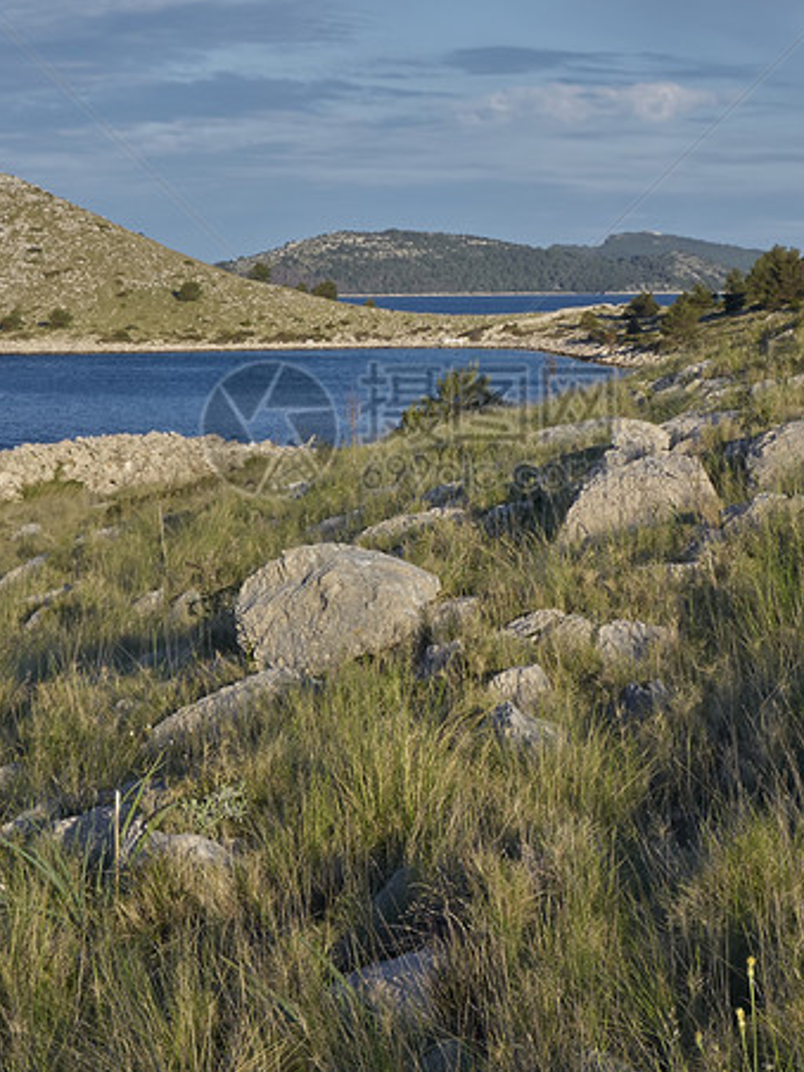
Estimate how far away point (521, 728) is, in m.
3.990
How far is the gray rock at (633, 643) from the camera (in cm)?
487.1
